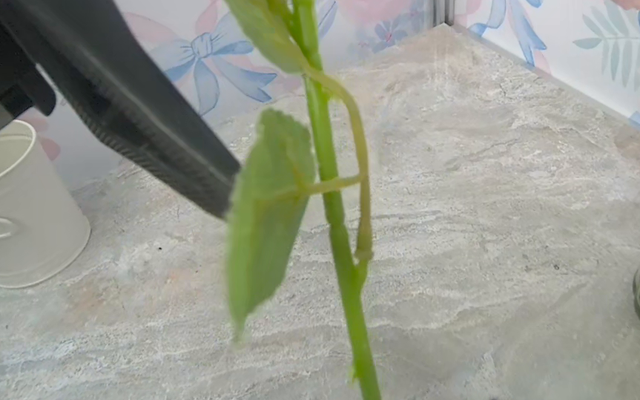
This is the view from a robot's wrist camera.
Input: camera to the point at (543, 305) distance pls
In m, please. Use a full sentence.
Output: From the lens, the point at (543, 305) is about 0.42 m away.
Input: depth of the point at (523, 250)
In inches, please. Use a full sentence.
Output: The range from the camera to the point at (523, 250) is 18 in.
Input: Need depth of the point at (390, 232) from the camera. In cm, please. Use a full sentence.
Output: In this image, the depth of the point at (390, 232) is roughly 50 cm.
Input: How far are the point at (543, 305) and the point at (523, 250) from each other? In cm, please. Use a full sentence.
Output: The direct distance between the point at (543, 305) and the point at (523, 250) works out to 6 cm.
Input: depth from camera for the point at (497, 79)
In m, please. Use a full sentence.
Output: In this image, the depth of the point at (497, 79) is roughly 0.65 m.
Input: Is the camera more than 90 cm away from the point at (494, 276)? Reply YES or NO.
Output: NO
